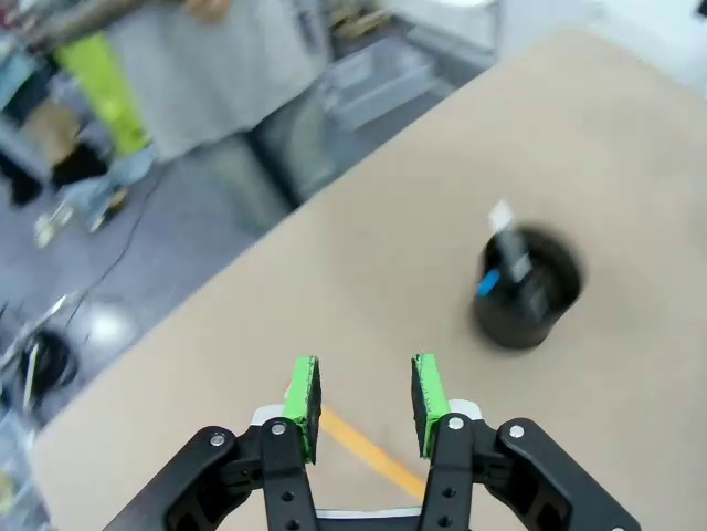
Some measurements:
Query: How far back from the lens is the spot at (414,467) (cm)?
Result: 30.6 centimeters or so.
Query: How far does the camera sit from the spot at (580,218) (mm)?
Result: It's 388 millimeters away.
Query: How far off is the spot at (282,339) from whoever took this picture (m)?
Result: Close to 0.383 meters.
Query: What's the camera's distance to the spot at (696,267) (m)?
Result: 0.332 meters from the camera.
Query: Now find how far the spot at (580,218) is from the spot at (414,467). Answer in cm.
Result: My estimate is 30.9 centimeters.
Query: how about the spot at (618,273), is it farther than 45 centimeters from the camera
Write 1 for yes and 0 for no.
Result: 0
